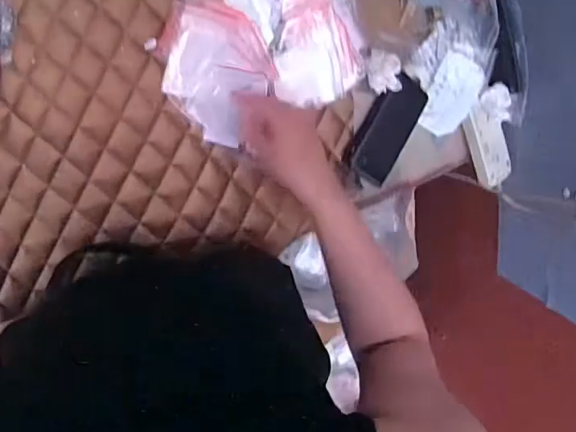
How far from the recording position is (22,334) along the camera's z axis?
0.547 metres

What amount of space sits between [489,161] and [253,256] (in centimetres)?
41.2

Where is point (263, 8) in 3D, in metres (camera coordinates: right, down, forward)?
(-0.020, -0.247, 0.563)

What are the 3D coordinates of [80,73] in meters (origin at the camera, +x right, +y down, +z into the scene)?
(-0.230, -0.161, 0.507)

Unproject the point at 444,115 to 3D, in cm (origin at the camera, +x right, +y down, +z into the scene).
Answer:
(25.2, -14.2, 73.8)

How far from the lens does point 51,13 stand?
1.548 feet

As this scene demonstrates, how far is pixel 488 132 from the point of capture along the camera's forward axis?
738 mm

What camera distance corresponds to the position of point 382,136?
2.279 ft

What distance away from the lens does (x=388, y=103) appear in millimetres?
677

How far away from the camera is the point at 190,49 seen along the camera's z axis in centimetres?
54.7

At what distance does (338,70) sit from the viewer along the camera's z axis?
63.1 centimetres

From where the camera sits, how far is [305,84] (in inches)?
24.65

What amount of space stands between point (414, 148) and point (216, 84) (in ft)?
1.070

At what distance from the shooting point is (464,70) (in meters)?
0.711
